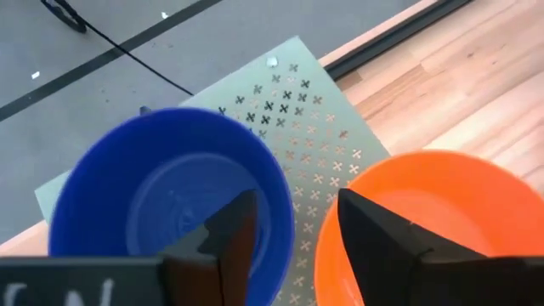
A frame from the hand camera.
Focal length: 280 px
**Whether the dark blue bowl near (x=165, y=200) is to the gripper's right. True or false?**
False

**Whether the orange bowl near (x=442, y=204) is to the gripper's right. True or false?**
True

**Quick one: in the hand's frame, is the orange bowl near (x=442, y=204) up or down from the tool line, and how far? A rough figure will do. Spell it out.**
Down three centimetres

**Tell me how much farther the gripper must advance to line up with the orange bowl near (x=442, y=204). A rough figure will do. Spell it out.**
Five centimetres

